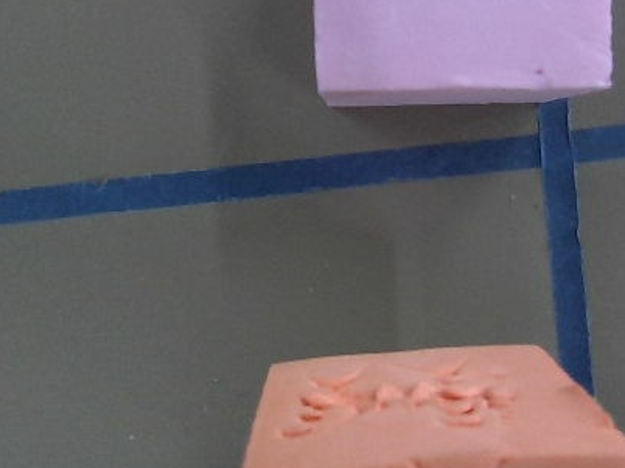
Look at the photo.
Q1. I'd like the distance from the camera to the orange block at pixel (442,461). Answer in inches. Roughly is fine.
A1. 4in

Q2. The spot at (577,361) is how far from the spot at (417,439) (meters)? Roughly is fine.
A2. 0.11m

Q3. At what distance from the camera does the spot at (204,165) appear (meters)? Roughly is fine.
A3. 0.21m

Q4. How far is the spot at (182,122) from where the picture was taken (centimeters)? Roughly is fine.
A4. 21cm

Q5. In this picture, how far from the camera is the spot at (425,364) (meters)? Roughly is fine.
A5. 0.15m

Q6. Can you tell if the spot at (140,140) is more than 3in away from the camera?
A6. yes

